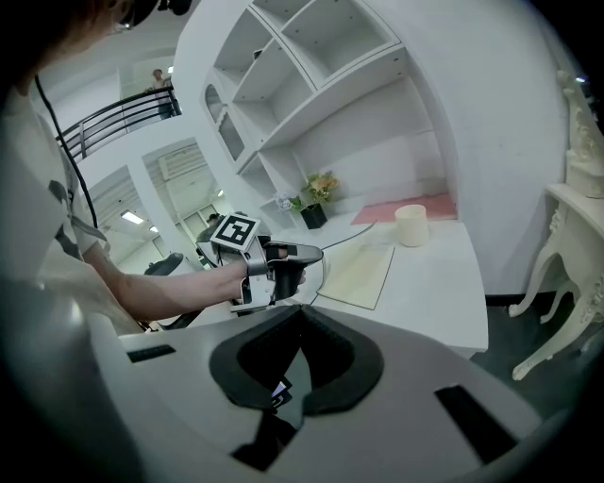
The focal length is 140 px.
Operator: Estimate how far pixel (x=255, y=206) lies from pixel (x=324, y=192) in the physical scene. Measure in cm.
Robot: 47.3 cm
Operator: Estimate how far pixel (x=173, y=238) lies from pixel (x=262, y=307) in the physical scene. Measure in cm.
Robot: 194.5 cm
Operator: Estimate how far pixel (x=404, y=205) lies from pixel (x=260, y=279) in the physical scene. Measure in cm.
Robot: 61.6 cm
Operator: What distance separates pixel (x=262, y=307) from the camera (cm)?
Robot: 19.4 cm
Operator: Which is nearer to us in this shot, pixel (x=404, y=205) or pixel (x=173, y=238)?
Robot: Pixel (x=404, y=205)
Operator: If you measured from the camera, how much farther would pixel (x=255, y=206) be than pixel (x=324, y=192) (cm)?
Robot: 21.3 cm
